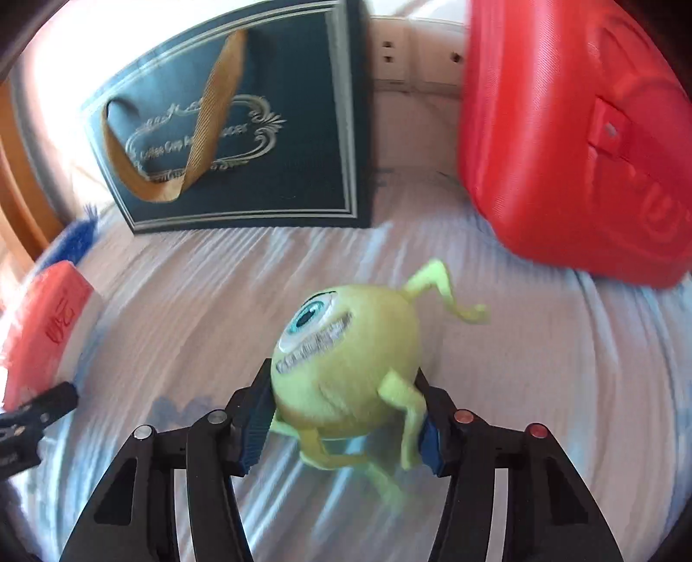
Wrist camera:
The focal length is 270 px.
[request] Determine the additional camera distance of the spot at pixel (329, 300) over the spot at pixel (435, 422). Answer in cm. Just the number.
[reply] 2.6
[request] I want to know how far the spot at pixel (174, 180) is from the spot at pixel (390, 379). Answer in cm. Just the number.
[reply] 22.6
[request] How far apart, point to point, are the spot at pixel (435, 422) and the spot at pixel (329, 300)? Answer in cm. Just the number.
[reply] 5.8
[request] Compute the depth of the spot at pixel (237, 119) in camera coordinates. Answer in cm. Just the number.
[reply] 14.2
